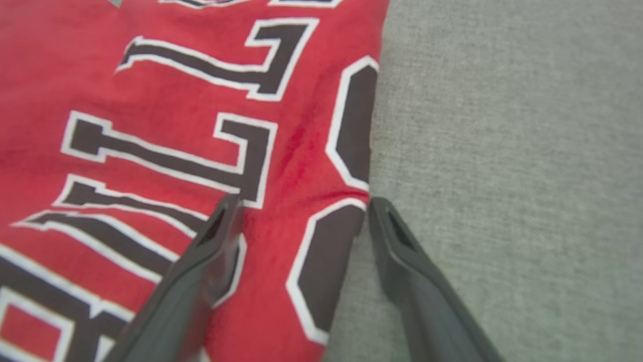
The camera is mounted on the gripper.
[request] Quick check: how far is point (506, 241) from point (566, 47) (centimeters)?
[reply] 9.2 cm
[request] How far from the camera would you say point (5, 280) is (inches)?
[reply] 2.5 in
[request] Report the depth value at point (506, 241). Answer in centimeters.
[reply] 9.1 cm
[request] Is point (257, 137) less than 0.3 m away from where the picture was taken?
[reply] yep
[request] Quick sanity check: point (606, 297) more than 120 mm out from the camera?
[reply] nope
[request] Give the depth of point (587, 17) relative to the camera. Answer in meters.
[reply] 0.142 m
